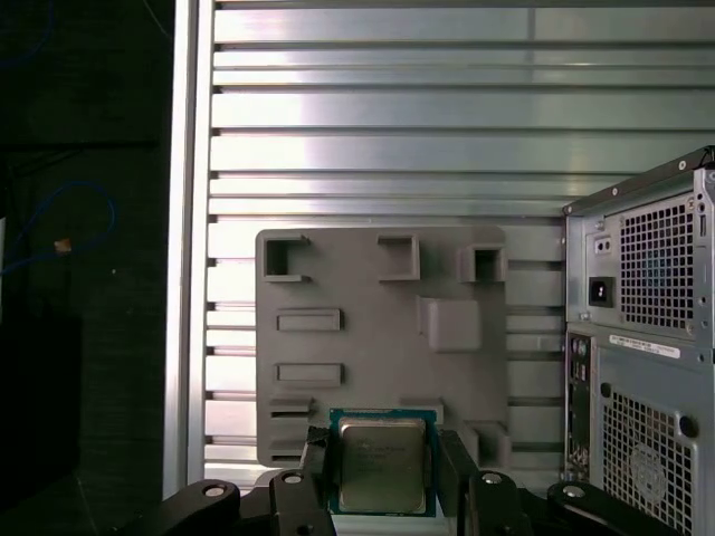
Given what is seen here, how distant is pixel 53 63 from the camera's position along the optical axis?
1300mm

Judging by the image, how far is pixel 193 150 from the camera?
410 mm

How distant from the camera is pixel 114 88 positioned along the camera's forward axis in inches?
50.59

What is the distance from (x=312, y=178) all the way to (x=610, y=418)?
30.3 cm

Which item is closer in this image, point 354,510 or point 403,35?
point 354,510

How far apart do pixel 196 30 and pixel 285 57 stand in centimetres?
9.2

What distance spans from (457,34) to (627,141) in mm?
180

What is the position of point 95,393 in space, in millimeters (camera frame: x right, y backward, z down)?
(-748, -1247, 343)

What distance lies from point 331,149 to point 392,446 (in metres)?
0.305

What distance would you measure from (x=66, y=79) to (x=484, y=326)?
1471 mm

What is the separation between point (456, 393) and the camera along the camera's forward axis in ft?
1.251

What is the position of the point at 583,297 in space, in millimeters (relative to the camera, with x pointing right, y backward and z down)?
(191, -372, 21)

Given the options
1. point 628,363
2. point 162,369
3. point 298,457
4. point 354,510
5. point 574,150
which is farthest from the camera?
point 162,369

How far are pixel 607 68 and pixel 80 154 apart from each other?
1375 mm

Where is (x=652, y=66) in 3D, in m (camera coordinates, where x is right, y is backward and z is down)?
(0.264, -0.392, -0.186)

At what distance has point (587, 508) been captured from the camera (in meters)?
0.099

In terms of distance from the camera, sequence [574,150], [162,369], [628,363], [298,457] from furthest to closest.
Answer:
[162,369] → [574,150] → [298,457] → [628,363]

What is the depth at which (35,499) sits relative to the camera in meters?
1.255

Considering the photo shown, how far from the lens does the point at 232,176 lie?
404 mm

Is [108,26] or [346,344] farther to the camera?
[108,26]

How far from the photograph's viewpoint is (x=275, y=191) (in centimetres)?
40.1

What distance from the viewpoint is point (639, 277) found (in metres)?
0.298

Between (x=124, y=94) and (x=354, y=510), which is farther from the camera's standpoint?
(x=124, y=94)
